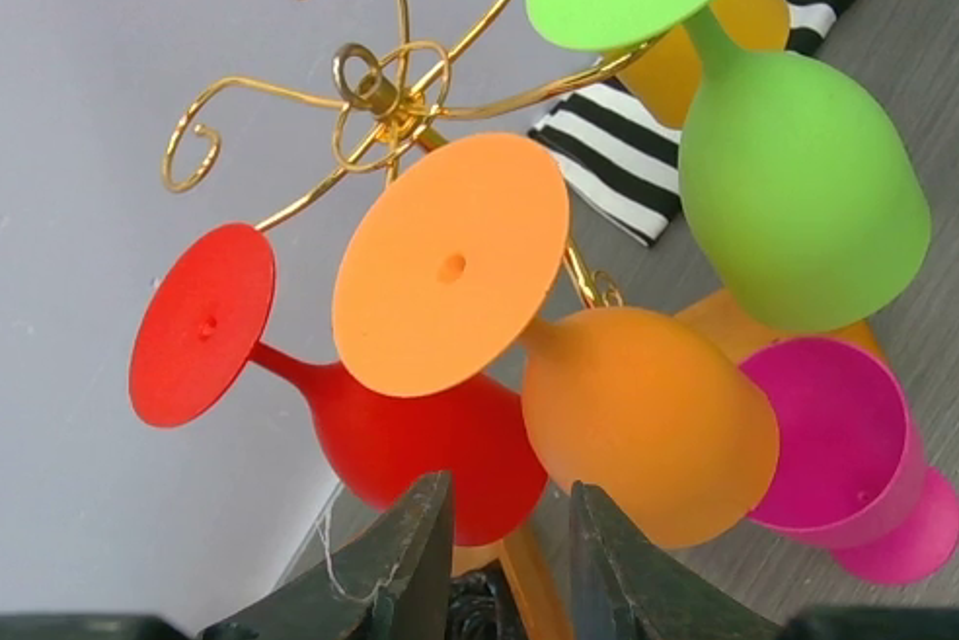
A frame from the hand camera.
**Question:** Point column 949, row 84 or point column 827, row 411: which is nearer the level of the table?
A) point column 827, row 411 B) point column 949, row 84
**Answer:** B

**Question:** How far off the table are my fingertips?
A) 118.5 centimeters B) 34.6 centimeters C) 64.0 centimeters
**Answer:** B

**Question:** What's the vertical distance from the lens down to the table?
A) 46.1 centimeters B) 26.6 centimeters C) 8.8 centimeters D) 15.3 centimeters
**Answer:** A

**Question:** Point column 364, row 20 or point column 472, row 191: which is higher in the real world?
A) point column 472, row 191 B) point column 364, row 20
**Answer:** A

